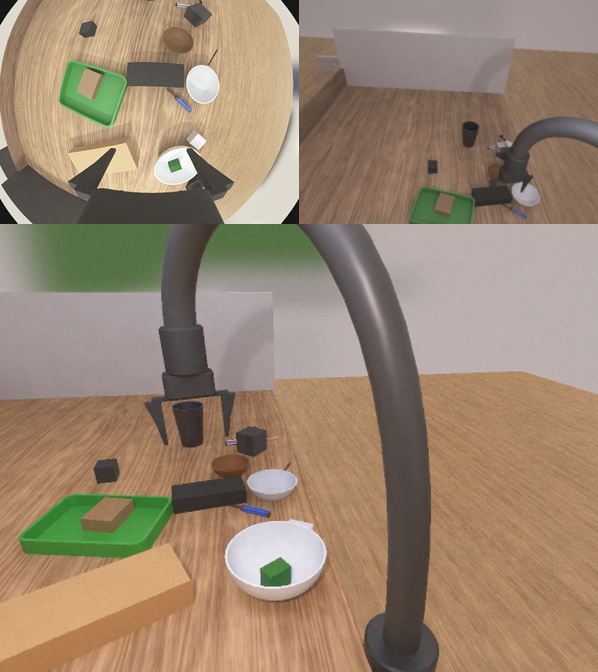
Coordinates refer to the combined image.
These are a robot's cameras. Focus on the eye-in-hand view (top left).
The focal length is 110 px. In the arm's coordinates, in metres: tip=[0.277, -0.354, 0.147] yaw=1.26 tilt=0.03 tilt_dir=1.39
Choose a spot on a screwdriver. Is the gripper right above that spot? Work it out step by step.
Screwdriver: at (180, 102)
Going straight down, the gripper lands at: (149, 116)
Offset right in the picture ≈ 0.089 m
Offset up in the picture ≈ 0.043 m
Picture right, in the arm's axes = (cos(yaw), sin(yaw)) = (cos(1.26), sin(1.26)) = (0.306, 0.952)
Picture up, in the arm's axes = (-sin(yaw), cos(yaw)) = (-0.952, 0.306)
Move = offset right · picture right + offset up · picture up = 0.089 · (0.306, 0.952) + 0.043 · (-0.952, 0.306) = (-0.014, 0.098) m
New position = tip + move = (0.277, -0.354) + (-0.014, 0.098) = (0.263, -0.256) m
Length of the move = √((-0.014)² + 0.098²) = 0.099 m
Lined up (within 0.02 m)? 0.099 ≥ 0.02, so no
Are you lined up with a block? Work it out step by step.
Block: at (155, 74)
Going straight down, the gripper lands at: (149, 116)
Offset right in the picture ≈ 0.015 m
Offset up in the picture ≈ 0.115 m
Picture right, in the arm's axes = (cos(yaw), sin(yaw)) = (cos(1.26), sin(1.26)) = (0.306, 0.952)
Picture up, in the arm's axes = (-sin(yaw), cos(yaw)) = (-0.952, 0.306)
Move = offset right · picture right + offset up · picture up = 0.015 · (0.306, 0.952) + 0.115 · (-0.952, 0.306) = (-0.105, 0.049) m
New position = tip + move = (0.277, -0.354) + (-0.105, 0.049) = (0.172, -0.305) m
Length of the move = √((-0.105)² + 0.049²) = 0.116 m
Lined up (within 0.02 m)? 0.116 ≥ 0.02, so no
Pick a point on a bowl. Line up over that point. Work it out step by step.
Bowl: at (202, 84)
Going straight down, the gripper lands at: (149, 116)
Offset right in the picture ≈ 0.162 m
Offset up in the picture ≈ 0.099 m
Picture right, in the arm's axes = (cos(yaw), sin(yaw)) = (cos(1.26), sin(1.26)) = (0.306, 0.952)
Picture up, in the arm's axes = (-sin(yaw), cos(yaw)) = (-0.952, 0.306)
Move = offset right · picture right + offset up · picture up = 0.162 · (0.306, 0.952) + 0.099 · (-0.952, 0.306) = (-0.045, 0.185) m
New position = tip + move = (0.277, -0.354) + (-0.045, 0.185) = (0.232, -0.169) m
Length of the move = √((-0.045)² + 0.185²) = 0.190 m
Lined up already (within 0.02 m)? 0.190 ≥ 0.02, so no
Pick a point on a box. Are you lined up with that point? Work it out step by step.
Box: at (90, 83)
Going straight down, the gripper lands at: (149, 116)
Offset right in the picture ≈ -0.166 m
Offset up in the picture ≈ 0.100 m
Picture right, in the arm's axes = (cos(yaw), sin(yaw)) = (cos(1.26), sin(1.26)) = (0.306, 0.952)
Picture up, in the arm's axes = (-sin(yaw), cos(yaw)) = (-0.952, 0.306)
Move = offset right · picture right + offset up · picture up = -0.166 · (0.306, 0.952) + 0.100 · (-0.952, 0.306) = (-0.146, -0.127) m
New position = tip + move = (0.277, -0.354) + (-0.146, -0.127) = (0.131, -0.481) m
Length of the move = √((-0.146)² + (-0.127)²) = 0.194 m
Lined up (within 0.02 m)? 0.194 ≥ 0.02, so no
